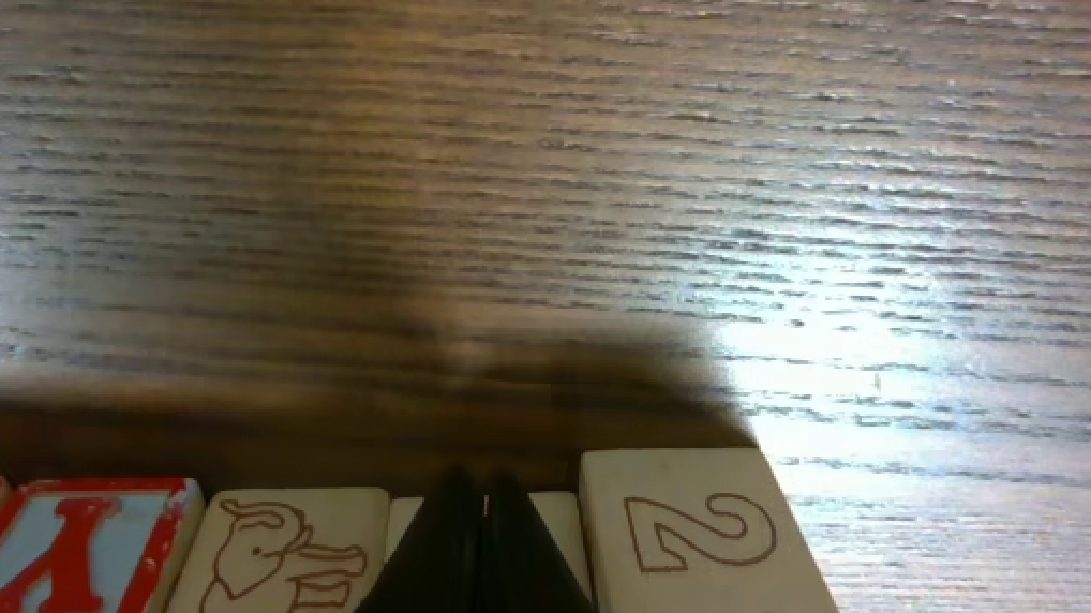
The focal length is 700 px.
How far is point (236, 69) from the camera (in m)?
0.080
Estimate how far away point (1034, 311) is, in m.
0.098
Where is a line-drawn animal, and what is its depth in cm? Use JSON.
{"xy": [284, 575], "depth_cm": 10.0}
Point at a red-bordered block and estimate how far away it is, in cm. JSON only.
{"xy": [76, 562], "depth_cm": 9.9}
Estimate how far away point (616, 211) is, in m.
0.089
